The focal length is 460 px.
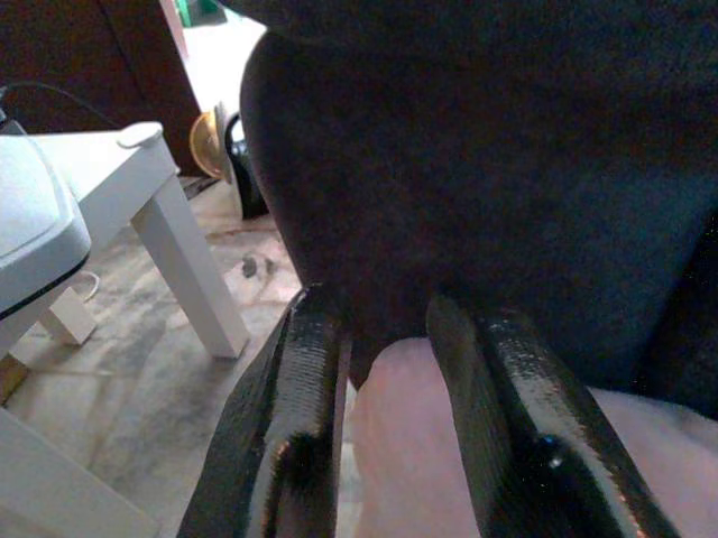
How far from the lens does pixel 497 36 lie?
0.465 feet

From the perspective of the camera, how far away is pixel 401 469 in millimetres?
256

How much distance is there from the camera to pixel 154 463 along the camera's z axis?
0.633 m

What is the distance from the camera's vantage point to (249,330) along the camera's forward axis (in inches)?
31.38

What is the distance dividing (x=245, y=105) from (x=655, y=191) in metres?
0.192

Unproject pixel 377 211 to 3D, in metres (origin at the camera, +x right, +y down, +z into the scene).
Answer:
(0.007, -0.030, 0.241)

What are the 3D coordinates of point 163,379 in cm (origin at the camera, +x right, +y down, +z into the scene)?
(-33.0, 18.3, 74.6)

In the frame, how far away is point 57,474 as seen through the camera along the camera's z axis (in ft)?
1.288

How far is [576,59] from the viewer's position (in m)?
0.142

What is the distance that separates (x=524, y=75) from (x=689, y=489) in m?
0.200

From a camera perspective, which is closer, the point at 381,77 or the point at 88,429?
the point at 381,77

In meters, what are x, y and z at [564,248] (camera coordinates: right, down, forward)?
(0.101, -0.010, 0.229)

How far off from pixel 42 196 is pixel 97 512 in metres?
0.312

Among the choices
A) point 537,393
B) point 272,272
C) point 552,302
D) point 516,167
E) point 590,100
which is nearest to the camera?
point 537,393

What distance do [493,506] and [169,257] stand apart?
59.3 cm

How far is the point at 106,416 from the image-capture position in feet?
2.324

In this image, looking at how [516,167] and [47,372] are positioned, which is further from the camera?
[47,372]

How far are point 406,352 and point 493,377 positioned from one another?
203 mm

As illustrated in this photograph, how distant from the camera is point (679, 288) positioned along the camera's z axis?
24.4 centimetres

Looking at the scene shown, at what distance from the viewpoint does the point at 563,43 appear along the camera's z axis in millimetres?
138

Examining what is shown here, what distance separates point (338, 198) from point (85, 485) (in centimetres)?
38.8

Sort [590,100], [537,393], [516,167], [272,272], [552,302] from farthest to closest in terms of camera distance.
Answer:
[272,272], [552,302], [516,167], [590,100], [537,393]

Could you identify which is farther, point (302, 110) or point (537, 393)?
point (302, 110)
